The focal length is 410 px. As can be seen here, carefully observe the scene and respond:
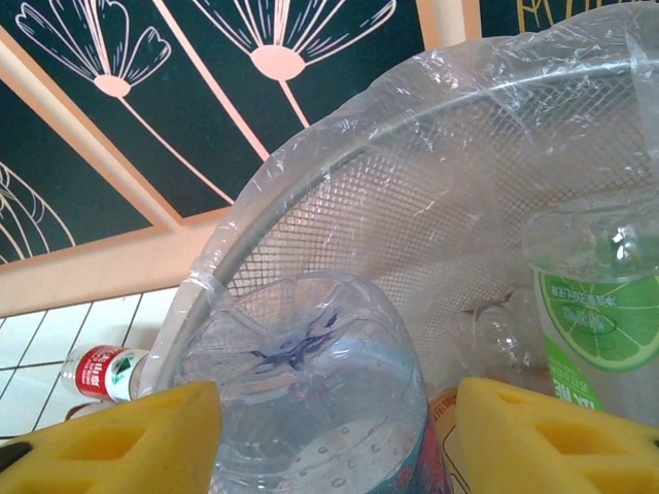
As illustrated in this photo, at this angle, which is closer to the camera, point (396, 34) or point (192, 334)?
point (192, 334)

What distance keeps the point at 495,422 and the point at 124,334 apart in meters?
0.594

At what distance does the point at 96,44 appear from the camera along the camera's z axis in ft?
1.066

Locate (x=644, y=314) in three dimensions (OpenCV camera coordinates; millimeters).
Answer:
(124, 25, 159)

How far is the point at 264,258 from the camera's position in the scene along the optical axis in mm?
162

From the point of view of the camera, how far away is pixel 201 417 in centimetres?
8.1

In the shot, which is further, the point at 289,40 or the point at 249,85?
the point at 249,85

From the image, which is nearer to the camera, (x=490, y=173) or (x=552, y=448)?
(x=552, y=448)

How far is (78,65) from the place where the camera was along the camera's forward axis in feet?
1.111

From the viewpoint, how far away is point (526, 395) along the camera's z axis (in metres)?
0.079

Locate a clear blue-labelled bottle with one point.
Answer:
(309,401)

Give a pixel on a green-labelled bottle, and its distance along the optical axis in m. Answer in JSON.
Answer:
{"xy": [597, 329], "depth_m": 0.166}

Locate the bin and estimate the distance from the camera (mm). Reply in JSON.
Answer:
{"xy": [309, 175], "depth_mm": 165}

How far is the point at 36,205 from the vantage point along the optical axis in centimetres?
47.6

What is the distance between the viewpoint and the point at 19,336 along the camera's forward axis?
651mm

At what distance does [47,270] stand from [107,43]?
39.8 centimetres

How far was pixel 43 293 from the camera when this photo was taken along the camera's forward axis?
636mm

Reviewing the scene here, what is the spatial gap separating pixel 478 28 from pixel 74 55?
1.064 feet

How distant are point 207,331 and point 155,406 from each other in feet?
0.233

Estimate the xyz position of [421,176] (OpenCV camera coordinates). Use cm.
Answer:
(4.1, -3.3, 18.1)
